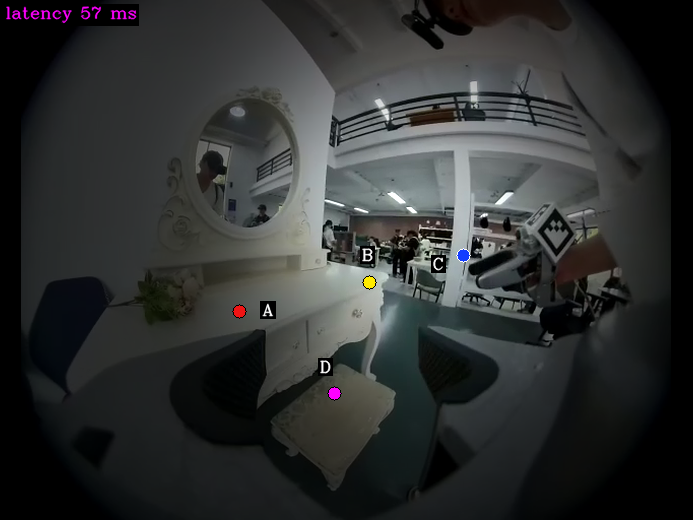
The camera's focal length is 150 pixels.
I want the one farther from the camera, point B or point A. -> point B
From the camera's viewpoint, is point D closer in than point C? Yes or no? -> yes
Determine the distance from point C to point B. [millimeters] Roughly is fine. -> 2066
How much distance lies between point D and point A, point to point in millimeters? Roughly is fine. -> 413
